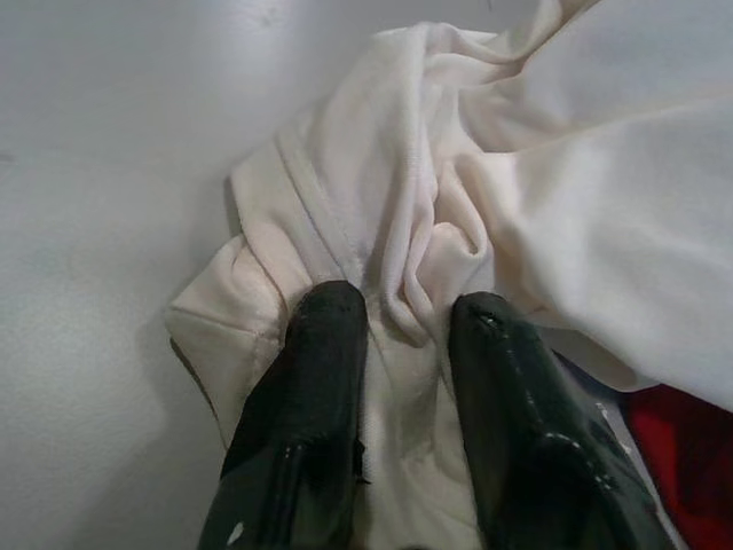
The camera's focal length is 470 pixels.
Camera distance of the white shirt at 401,253? A rough figure will do. Answer in a sentence.
The camera is separated from the white shirt at 401,253 by 10 cm.
I'm trying to tell which is farther from the camera, the surface at 432,180 or the surface at 521,69. Answer in a sentence.
Between the surface at 432,180 and the surface at 521,69, the object deeper in the scene is the surface at 521,69.
Work out how far the surface at 129,367 is from the camera's viewpoint. A rough figure will do. Answer in a sentence.
The camera's distance to the surface at 129,367 comes out to 9 cm.
From where this photo was taken, how far away is the surface at 148,185? A rough figure will do. Answer in a sentence.
Looking through the camera, the surface at 148,185 is about 11 cm away.
Taking depth into account, what's the distance between the white shirt at 401,253 and the surface at 521,69? A rough figure will do. Answer in a sentence.
The distance of the white shirt at 401,253 from the surface at 521,69 is about 8 cm.
Between the surface at 129,367 and the surface at 483,85, how far is it? A rough figure will do. Answer in a sentence.
The segment joining the surface at 483,85 and the surface at 129,367 has a length of 11 cm.
